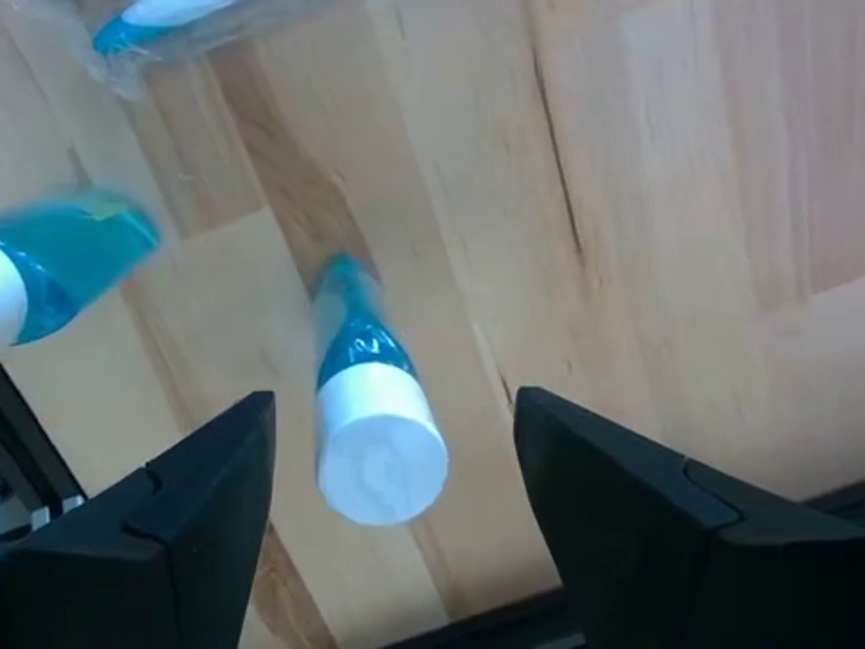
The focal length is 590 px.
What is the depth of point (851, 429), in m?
0.209
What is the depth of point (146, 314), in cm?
17.5
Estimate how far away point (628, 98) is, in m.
0.163
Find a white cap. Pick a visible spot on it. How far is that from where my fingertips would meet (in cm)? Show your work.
Where the fingertips would meet: at (408, 419), depth ~ 10.9 cm
White cap: at (372, 428), depth ~ 9.3 cm
Forward = object depth - fingertip depth = 9.3 - 10.9 = -1.6 cm
Right of the fingertips ~ -0.7 cm
Down from the fingertips ~ -0.1 cm
Straight-line distance = sqrt(forward**2 + right**2 + down**2) = sqrt((-1.6)**2 + (-0.7)**2 + (-0.1)**2) = 1.7 cm
